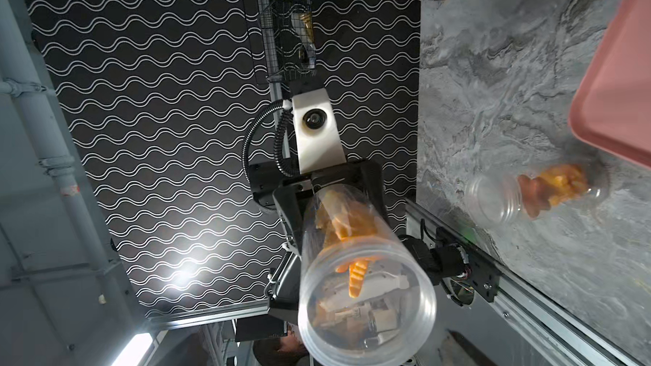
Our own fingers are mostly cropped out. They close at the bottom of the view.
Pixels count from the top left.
Sideways distance, fingertips to the jar at (506, 197) in millimeters? Digits only. Positive means right. +197
